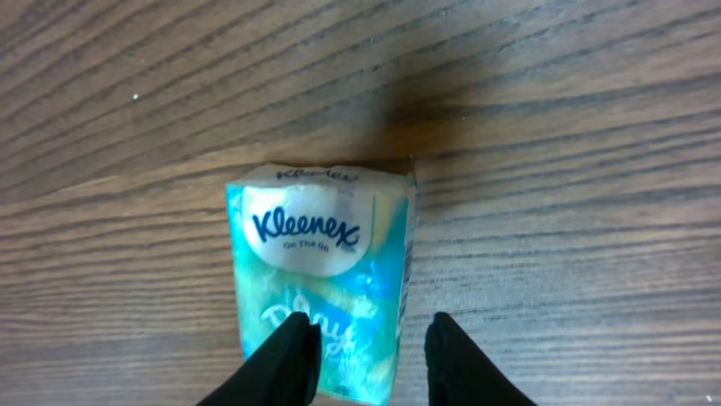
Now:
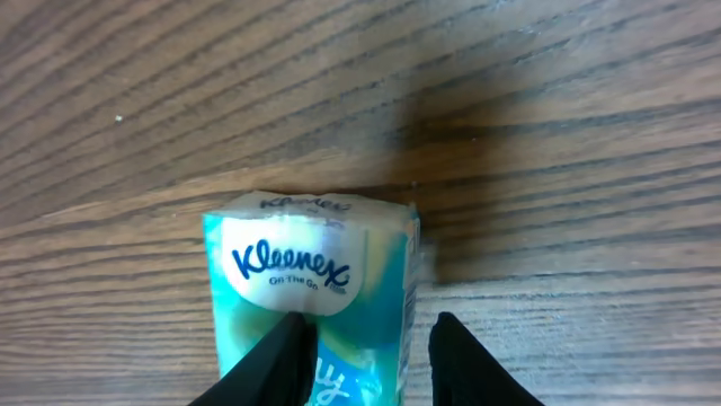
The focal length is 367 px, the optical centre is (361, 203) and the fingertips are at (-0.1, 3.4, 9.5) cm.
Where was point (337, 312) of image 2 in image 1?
[346, 270]
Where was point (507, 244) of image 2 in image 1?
[491, 208]
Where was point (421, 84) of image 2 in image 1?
[419, 67]
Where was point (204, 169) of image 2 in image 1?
[219, 144]
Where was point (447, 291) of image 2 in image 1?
[439, 250]
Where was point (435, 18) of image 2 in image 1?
[432, 8]
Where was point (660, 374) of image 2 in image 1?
[617, 317]
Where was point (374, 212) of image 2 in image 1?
[379, 181]
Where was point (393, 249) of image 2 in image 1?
[397, 212]
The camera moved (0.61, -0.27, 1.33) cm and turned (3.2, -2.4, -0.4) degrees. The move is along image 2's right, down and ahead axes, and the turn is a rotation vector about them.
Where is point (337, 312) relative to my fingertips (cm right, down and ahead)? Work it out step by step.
Match in image 1: (346, 270)
Lens distortion: small
Corrected for the turn = (346, 270) rotated by (-3.2, 2.4, 0.4) degrees = (361, 291)
Parallax in x = 361 - 337 = 24 px
Pixels from centre = 361 - 361 = 0 px
Depth = (focal length * move right - pixels from centre * move ahead) / parallax = (367 * 0.61 - 0 * 1.33) / 24 = (223.87 - 0) / 24 = 223.87 / 24 = 9.3 cm
Right of the camera = (x - centre x) * depth / focal length = (337 - 361) * 9.3 / 367 = -0.6 cm
Down from the camera = (y - centre y) * depth / focal length = (312 - 203) * 9.3 / 367 = 2.8 cm
From the fingertips = (right, down, depth) - fingertips = (-0.6, 2.8, 9.3) - (-0.1, 3.4, 9.5) = (-0.5, -0.6, -0.2) cm
Between the fingers? yes
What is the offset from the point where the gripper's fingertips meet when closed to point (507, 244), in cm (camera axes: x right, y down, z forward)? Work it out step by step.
Match in image 1: (491, 208)
Lens distortion: small
Corrected for the turn = (491, 208) rotated by (-3.2, 2.4, 0.4) degrees = (509, 230)
Parallax in y = 230 - 244 = -14 px
Pixels from centre = 230 - 203 = 27 px
Depth = (focal length * move down - pixels from centre * move ahead) / parallax = (367 * (-0.27) - 27 * 1.33) / (-14) = (-99.09 - 35.91) / (-14) = -135 / (-14) = 9.6 cm
Right of the camera = (x - centre x) * depth / focal length = (507 - 361) * 9.6 / 367 = 3.8 cm
Down from the camera = (y - centre y) * depth / focal length = (244 - 203) * 9.6 / 367 = 1.1 cm
From the fingertips = (right, down, depth) - fingertips = (3.8, 1.1, 9.6) - (-0.1, 3.4, 9.5) = (3.9, -2.3, 0.1) cm
Between the fingers? no
